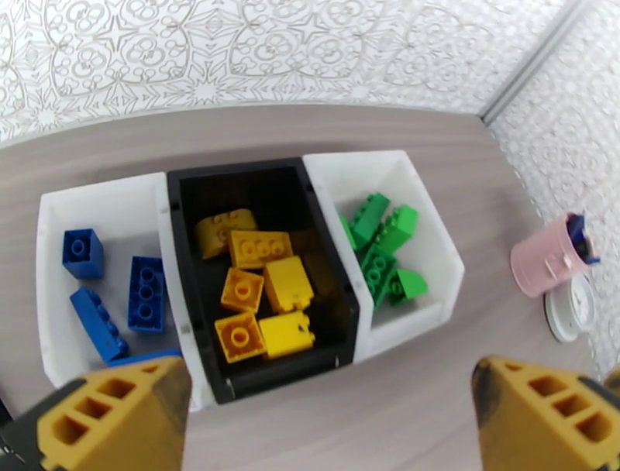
Query: which way must the blue lego at <82, 249> travel sideways to end up centred in the photo?
A) right
B) left
Result: A
Query: Without touching the camera, which way should the blue brick at <147, 282> be moved sideways so that it's centred horizontally in the frame?
A) right
B) left
Result: A
Query: Look at the blue lego at <82, 249>: is the green lego at <397, 229> to its left or its right in the photo?
A) right
B) left
Result: A
